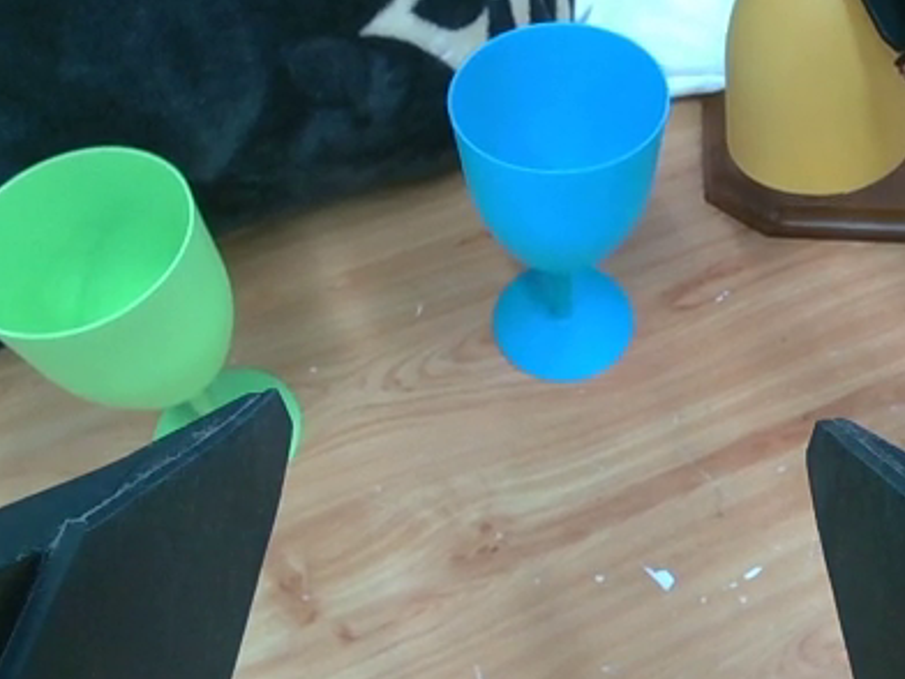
Prompt: Going left to right through the image, is the blue goblet the first of the blue goblet and the green cup you would count?
A) yes
B) no
Response: B

Prompt: Horizontally in the camera view, the space between the green cup and the blue goblet lies on which side of the green cup, left or right?
A) right
B) left
Response: A

